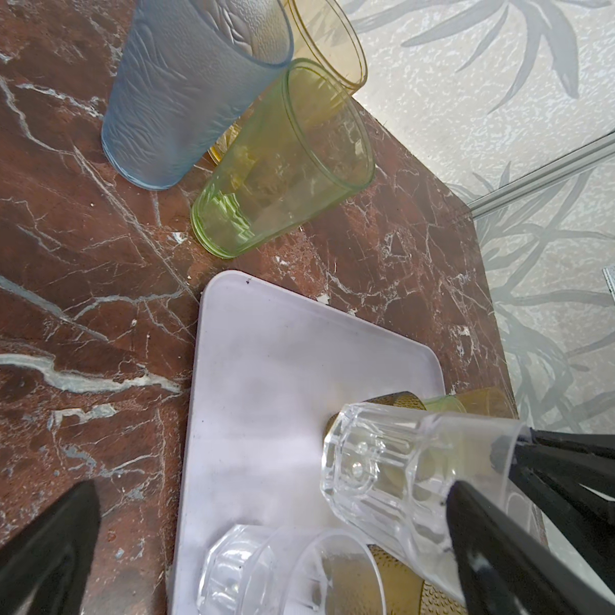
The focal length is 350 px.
Question: fingertip offset to the tall green tumbler at [296, 163] in gripper frame? (Unit: cm) Reply in plain English.
Answer: Head 1.3 centimetres right, 6.7 centimetres up and 15.3 centimetres forward.

Question: how much further does the gripper need to advance to be level with the tall blue-grey tumbler at [207, 52]
(Unit: cm) Reply in plain English.
Answer: Still 14.6 centimetres.

Question: What is the Euclidean distance from the gripper fingertips to the tray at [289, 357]? (Unit: cm) Reply in plain English.
Answer: I estimate 23.1 centimetres.

Question: left shift needed to align gripper with the tall blue-grey tumbler at [207, 52]?
Answer: Yep.

